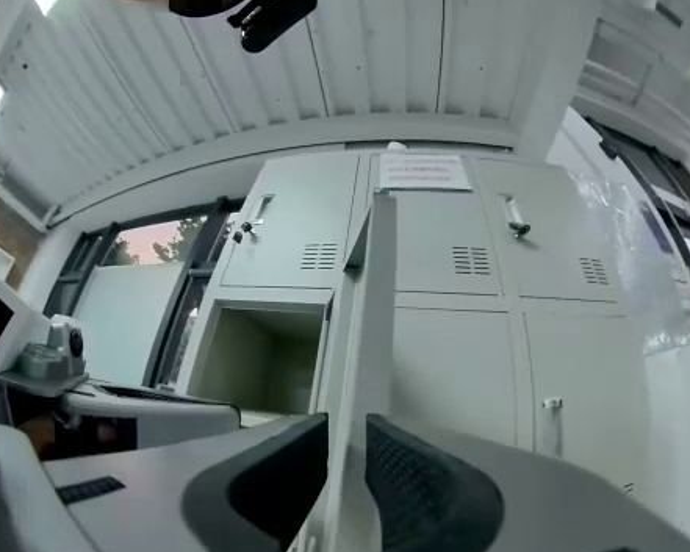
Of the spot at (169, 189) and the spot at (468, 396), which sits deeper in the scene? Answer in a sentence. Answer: It would be the spot at (169, 189).
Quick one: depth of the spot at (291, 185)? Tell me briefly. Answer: Around 593 mm.
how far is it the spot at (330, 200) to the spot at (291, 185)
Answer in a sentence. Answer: That's roughly 135 mm.
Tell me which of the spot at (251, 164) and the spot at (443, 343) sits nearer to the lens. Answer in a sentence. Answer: It's the spot at (443, 343).
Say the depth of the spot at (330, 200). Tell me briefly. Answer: 535 mm.
